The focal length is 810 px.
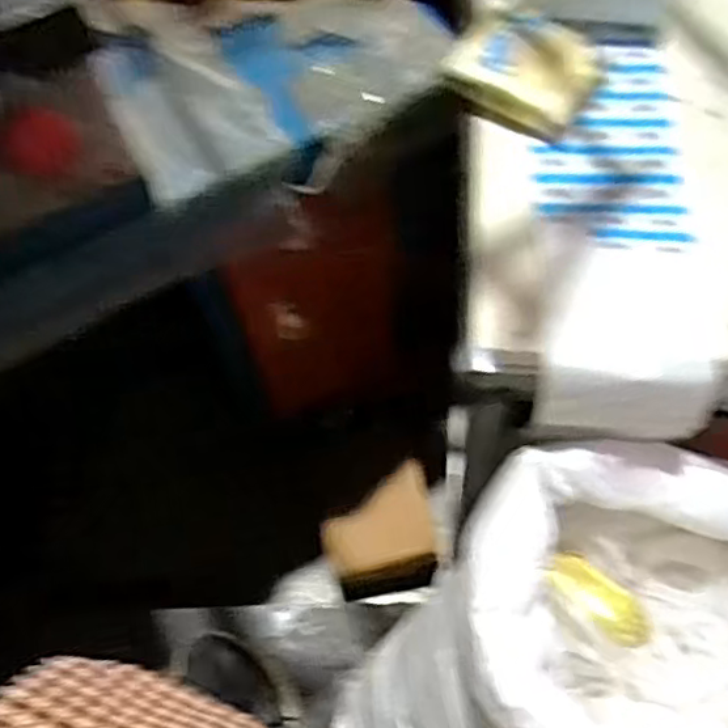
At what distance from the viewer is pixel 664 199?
0.573 m

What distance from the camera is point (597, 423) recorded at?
537mm

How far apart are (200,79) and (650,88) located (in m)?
0.337

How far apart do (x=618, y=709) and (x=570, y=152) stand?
40.2cm

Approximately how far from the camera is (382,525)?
1.001 m

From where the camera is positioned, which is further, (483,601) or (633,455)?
(633,455)

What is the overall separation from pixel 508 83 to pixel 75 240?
0.319 meters

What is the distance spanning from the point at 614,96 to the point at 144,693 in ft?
1.719

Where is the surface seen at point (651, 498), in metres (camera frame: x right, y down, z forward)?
(0.211, 0.098, 0.573)

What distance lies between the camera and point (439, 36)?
0.667 meters

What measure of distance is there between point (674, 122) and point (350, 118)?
0.791 ft

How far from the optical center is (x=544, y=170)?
1.924ft

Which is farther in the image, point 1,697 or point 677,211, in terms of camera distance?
point 677,211

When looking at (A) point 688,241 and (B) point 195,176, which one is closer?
(A) point 688,241

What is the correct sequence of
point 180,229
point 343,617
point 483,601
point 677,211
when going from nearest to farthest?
point 483,601, point 677,211, point 180,229, point 343,617

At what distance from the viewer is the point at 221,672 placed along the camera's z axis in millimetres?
836

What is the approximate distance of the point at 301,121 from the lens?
25.22 inches

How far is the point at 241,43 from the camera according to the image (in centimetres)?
67.2

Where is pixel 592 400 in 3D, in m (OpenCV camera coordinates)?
(0.149, 0.024, 0.519)

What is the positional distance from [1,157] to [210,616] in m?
0.558

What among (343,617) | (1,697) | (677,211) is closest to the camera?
(1,697)

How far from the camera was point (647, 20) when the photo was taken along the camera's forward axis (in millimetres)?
642

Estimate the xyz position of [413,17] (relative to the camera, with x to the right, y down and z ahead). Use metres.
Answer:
(0.041, -0.270, 0.676)
